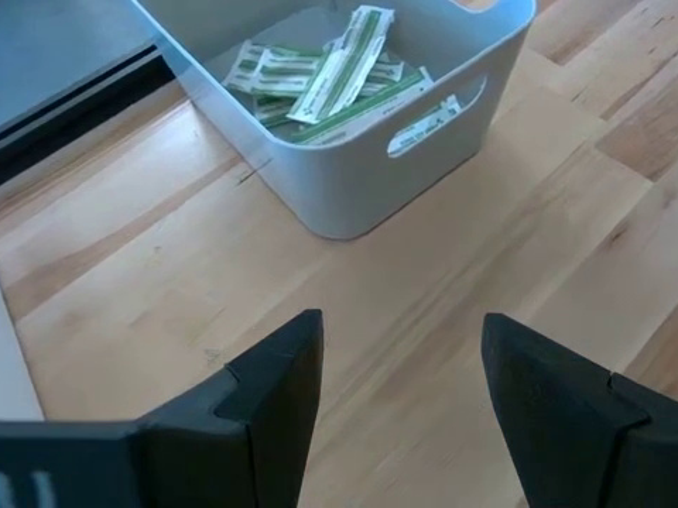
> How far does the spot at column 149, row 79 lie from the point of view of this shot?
I'd say 31.7 centimetres.
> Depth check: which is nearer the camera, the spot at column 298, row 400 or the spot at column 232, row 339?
The spot at column 298, row 400 is closer.
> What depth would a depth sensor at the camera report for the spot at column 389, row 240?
Estimated at 24.1 centimetres.
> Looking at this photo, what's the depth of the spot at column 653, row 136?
Somewhere near 25.3 centimetres.
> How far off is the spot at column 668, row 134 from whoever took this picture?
25.3 centimetres, roughly.
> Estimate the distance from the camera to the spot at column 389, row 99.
Roughly 25.6 centimetres.
